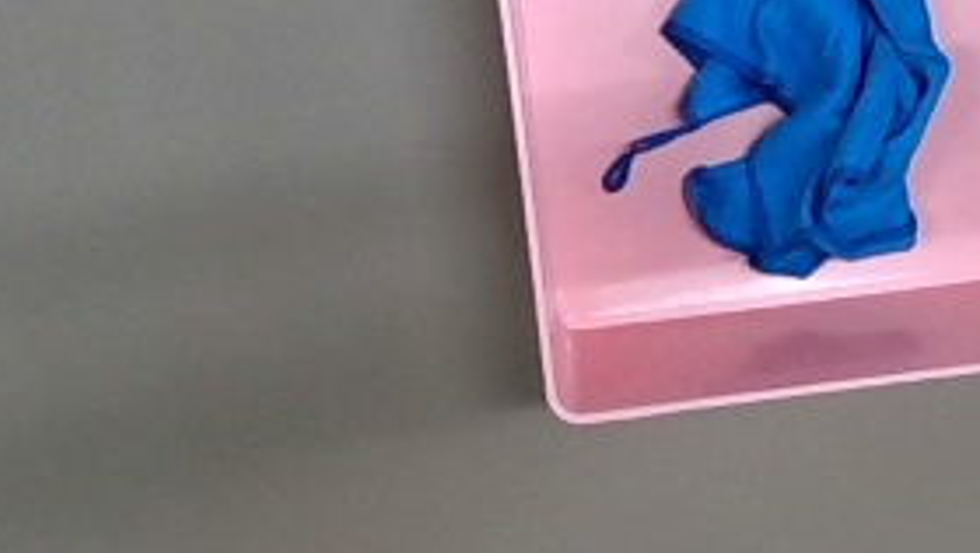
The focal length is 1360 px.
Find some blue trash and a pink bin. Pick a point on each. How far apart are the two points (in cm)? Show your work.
Blue trash: pixel (806, 89), depth: about 62.0 cm
Pink bin: pixel (904, 348), depth: about 60.9 cm
Gap across the image: about 12.4 cm
Depth gap = 62.0 - 60.9 = 1.1 cm
Total distance = sqrt(gap across the image^2 + depth gap^2) = sqrt(12.4^2 + 1.1^2) = 12.4 cm
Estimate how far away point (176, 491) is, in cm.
68.2
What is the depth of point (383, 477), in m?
0.682
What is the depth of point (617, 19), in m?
0.647
